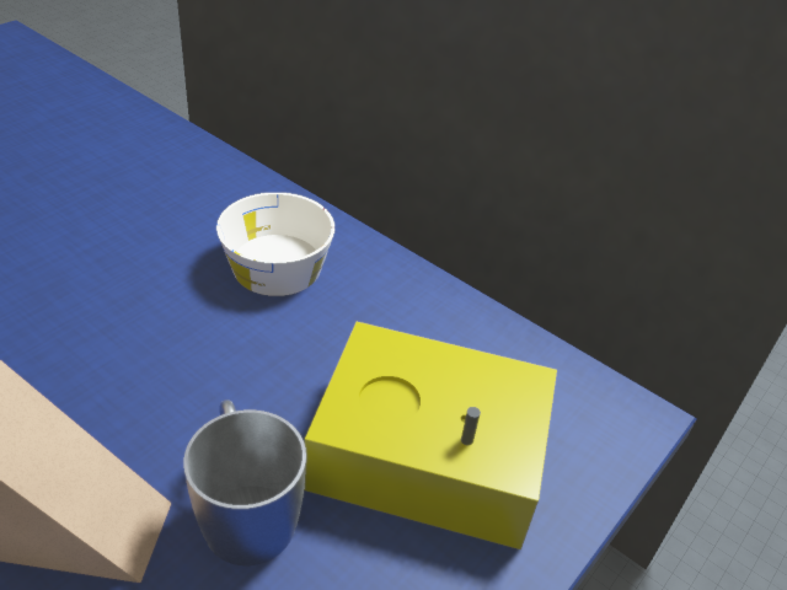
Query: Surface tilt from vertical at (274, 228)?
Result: Approx. 15°.
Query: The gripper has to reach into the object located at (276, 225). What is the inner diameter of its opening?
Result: Approx. 11 cm.
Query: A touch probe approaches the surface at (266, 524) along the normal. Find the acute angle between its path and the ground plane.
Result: Approx. 2°.
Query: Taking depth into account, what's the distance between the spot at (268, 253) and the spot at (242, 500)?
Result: Approx. 30 cm.
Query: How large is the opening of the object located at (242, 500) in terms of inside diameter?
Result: Approx. 8 cm.
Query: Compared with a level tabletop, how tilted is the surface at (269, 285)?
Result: Approx. 76°.
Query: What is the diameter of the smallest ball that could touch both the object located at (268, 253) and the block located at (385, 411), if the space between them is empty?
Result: Approx. 11 cm.
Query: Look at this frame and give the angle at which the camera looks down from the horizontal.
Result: Approx. 41°.
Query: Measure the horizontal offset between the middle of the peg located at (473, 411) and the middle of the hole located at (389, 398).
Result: Approx. 7 cm.
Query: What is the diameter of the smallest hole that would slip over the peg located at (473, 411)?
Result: Approx. 1 cm.
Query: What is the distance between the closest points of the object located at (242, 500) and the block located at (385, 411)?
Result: Approx. 1 cm.
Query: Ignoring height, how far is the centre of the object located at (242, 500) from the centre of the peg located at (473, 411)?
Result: Approx. 16 cm.
